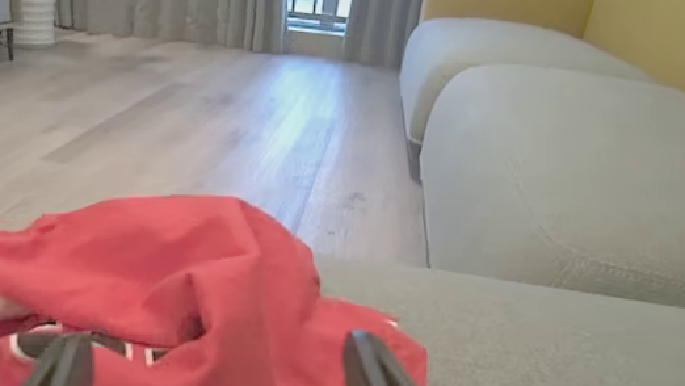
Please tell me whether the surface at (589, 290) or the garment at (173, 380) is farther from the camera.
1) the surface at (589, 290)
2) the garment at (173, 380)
1

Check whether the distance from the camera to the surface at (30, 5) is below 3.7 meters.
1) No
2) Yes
2

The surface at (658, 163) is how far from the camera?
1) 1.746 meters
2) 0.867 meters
2

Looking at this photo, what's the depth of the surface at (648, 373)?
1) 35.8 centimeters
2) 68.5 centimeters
1

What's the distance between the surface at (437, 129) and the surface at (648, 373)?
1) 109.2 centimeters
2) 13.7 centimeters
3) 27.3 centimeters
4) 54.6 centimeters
1

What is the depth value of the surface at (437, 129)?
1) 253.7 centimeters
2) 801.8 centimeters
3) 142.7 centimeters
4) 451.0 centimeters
3

